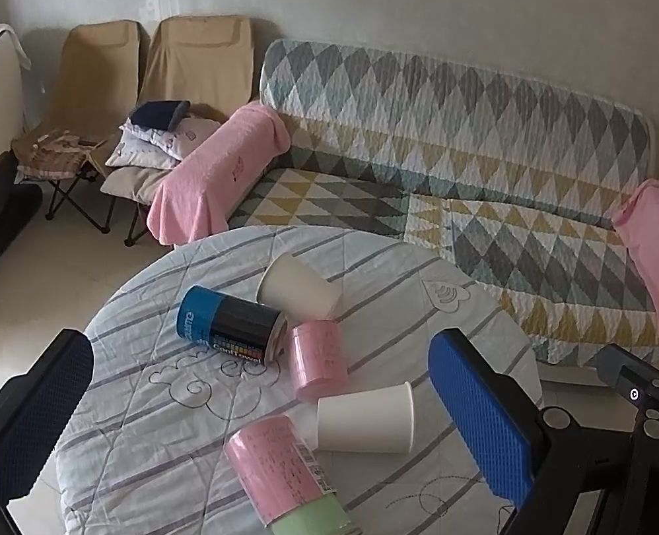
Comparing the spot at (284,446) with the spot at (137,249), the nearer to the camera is the spot at (284,446).
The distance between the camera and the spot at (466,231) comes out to 1.23 metres.
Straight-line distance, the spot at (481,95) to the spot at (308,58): 0.64 metres.
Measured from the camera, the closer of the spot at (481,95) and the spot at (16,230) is the spot at (481,95).
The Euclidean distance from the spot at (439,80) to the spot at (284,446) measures 1.31 metres.
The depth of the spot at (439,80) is 1.28 metres.
